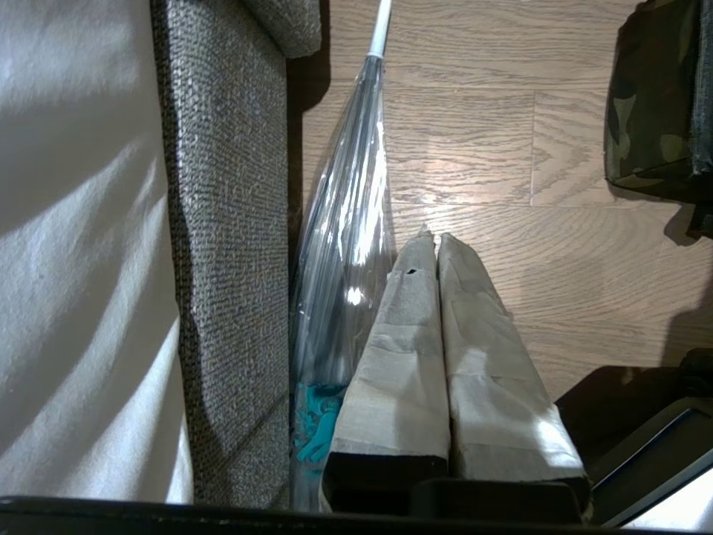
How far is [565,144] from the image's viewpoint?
542mm

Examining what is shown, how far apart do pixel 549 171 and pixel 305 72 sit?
0.306 metres

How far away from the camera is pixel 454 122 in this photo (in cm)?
55.4

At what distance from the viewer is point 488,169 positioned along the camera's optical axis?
554 mm

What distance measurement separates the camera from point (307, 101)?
1.863 ft

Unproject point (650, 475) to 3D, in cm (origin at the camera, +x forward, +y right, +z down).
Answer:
(33.8, 21.8, 15.4)

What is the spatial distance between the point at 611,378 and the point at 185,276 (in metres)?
0.512

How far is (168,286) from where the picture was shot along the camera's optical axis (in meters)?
0.244

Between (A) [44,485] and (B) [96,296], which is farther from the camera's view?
(B) [96,296]

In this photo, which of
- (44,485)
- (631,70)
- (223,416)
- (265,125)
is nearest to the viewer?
(44,485)

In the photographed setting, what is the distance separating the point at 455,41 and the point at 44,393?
1.754ft

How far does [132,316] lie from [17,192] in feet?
0.235

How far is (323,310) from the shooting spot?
515 millimetres

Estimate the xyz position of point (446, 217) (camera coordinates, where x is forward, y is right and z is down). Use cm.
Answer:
(56.3, 10.7, -5.9)

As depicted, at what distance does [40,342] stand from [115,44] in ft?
0.401

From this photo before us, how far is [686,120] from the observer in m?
0.384

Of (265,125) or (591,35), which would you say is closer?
(265,125)

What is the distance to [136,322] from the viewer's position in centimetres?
21.0

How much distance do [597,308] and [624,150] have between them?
18.4 cm

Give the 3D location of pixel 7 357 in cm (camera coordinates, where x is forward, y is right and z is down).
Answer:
(14.4, -10.1, 2.6)

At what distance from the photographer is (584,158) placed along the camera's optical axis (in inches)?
21.31

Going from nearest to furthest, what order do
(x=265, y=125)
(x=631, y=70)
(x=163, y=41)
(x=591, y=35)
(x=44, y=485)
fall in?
(x=44, y=485)
(x=163, y=41)
(x=265, y=125)
(x=631, y=70)
(x=591, y=35)
